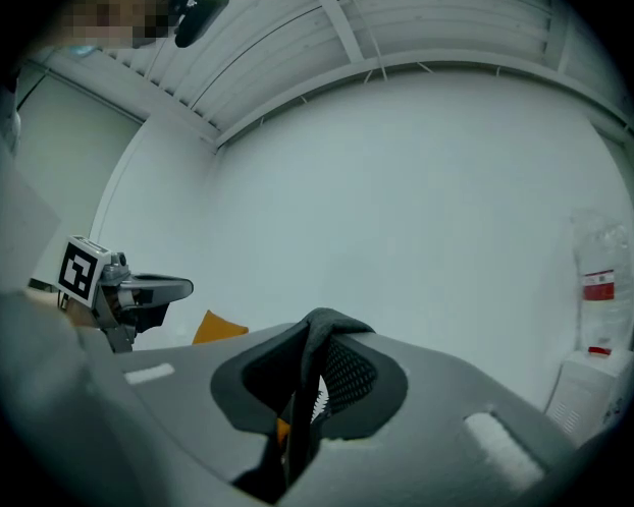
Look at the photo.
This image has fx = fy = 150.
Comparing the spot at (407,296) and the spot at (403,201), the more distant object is the spot at (403,201).
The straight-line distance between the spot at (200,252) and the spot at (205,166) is 1.14m.
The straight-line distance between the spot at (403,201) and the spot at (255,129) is 1.72m.
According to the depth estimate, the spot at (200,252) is 1.22m from the camera.
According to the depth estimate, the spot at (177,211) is 1.28m from the camera.
